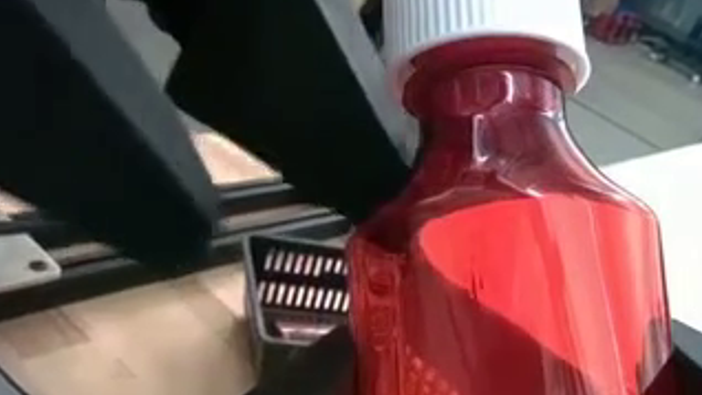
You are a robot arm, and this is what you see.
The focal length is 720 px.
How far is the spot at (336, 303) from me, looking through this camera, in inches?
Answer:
The camera is 20.4 inches from the spot at (336, 303).
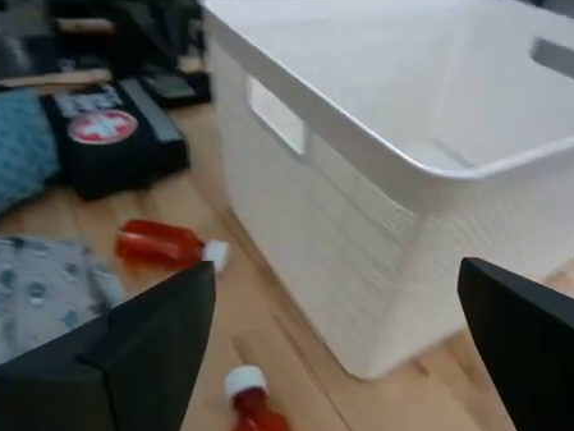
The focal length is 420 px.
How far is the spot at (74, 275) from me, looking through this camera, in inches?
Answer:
The camera is 12.2 inches from the spot at (74, 275).
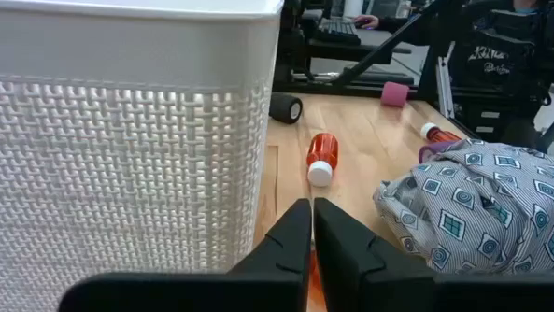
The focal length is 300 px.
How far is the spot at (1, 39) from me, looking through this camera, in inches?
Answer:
The camera is 3.9 inches from the spot at (1, 39).
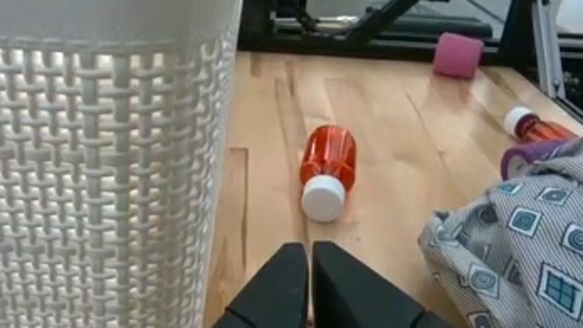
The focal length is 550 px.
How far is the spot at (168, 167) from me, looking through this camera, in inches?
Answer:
The camera is 5.1 inches from the spot at (168, 167).
